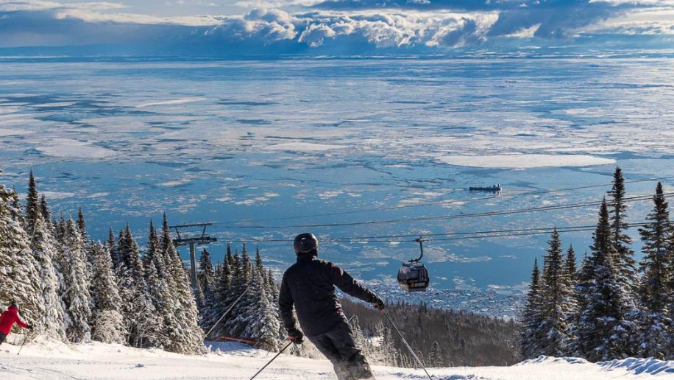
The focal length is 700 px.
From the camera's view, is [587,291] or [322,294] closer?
[322,294]

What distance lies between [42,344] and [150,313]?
31577 millimetres

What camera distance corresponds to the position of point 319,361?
48.6 ft

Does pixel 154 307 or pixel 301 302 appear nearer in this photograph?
pixel 301 302

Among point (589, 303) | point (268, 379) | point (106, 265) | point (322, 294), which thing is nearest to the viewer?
point (322, 294)

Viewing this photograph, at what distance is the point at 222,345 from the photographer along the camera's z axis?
62.0m

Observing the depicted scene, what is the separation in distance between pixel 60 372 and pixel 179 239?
35590 mm

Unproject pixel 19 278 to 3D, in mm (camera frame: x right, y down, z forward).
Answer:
(-13150, 3645, 28341)

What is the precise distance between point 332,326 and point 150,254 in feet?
186

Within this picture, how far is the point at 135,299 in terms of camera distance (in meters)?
51.4

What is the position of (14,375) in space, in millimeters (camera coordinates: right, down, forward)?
(-4638, 2661, 9815)

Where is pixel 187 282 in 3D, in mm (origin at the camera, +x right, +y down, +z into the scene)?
(-12882, 7977, 59953)

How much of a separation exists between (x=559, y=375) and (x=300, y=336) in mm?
4221

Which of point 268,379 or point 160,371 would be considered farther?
point 160,371

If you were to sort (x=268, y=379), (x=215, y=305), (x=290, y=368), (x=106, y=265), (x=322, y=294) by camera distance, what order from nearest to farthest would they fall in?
(x=322, y=294)
(x=268, y=379)
(x=290, y=368)
(x=106, y=265)
(x=215, y=305)

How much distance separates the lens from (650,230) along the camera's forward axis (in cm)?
4175

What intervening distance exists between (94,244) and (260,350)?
18.6m

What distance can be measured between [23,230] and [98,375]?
23316mm

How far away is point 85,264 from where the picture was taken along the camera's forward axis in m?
48.2

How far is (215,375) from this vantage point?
10.2 meters

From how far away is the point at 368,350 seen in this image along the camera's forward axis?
7548 centimetres

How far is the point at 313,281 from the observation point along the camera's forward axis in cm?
734

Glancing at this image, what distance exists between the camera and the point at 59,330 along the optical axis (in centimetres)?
3401
